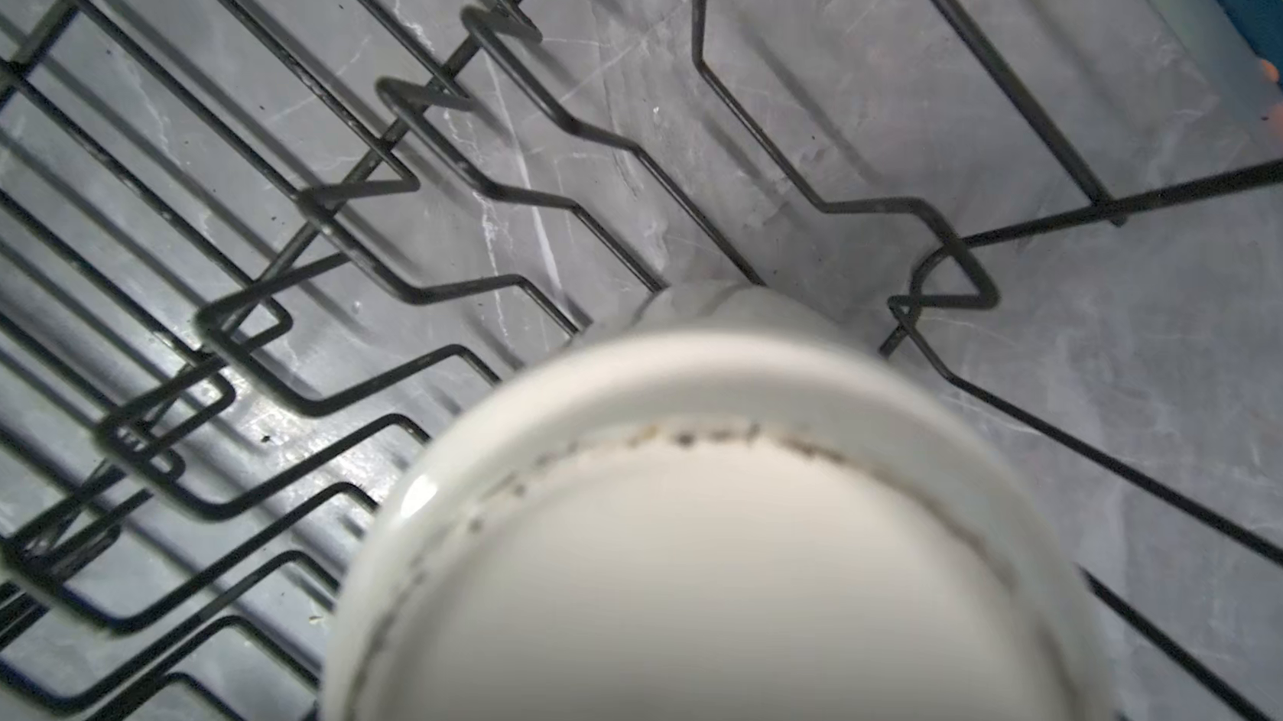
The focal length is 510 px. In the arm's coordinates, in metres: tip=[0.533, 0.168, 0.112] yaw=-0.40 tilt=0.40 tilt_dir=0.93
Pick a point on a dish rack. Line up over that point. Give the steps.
Dish rack: pixel (99, 512)
Spot straight below the gripper: (672, 427)
Gap right in the image ≈ -0.185 m
Gap up in the image ≈ -0.020 m
Image right, in the arm's axes = (cos(yaw), sin(yaw)) = (cos(-0.40), sin(-0.40)) = (0.921, -0.389)
Image up, in the arm's axes = (-sin(yaw), cos(yaw)) = (0.389, 0.921)
Move = gap right × image right + gap up × image up = -0.185 × (0.921, -0.389) + (-0.020) × (0.389, 0.921) = (-0.178, 0.054) m
Goal = tip + move = (0.533, 0.168) + (-0.178, 0.054) = (0.355, 0.222) m
Length of the move = √((-0.178)² + 0.054²) = 0.186 m
Lined up before the move (within 0.02 m)? 0.186 ≥ 0.02, so no
